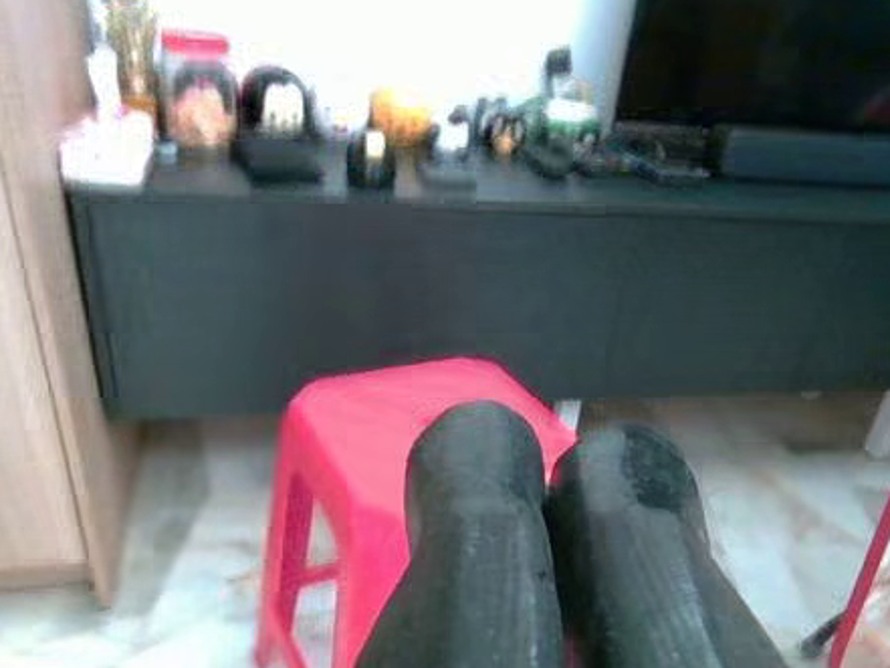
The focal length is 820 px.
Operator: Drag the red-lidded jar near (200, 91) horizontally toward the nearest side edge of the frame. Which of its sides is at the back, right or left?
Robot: right
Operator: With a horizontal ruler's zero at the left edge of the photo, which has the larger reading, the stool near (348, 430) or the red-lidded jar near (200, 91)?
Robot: the stool
